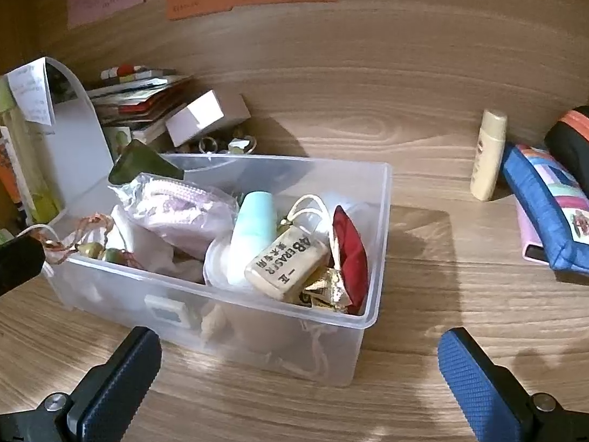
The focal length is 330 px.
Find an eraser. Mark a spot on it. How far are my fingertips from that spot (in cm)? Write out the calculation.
Where the fingertips would meet: pixel (300, 330), depth ≈ 12.9 cm
Eraser: pixel (285, 260), depth ≈ 16.0 cm
Ahead = object depth - fingertip depth = 16.0 - 12.9 = 3.1 cm
Right of the fingertips ≈ -0.7 cm
Down from the fingertips ≈ -2.6 cm
Total distance = √(ahead² + right² + down²) = √(3.1² + (-0.7)² + (-2.6)²) = 4.1 cm
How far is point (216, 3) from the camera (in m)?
0.310
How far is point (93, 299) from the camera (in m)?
0.221
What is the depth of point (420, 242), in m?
0.295
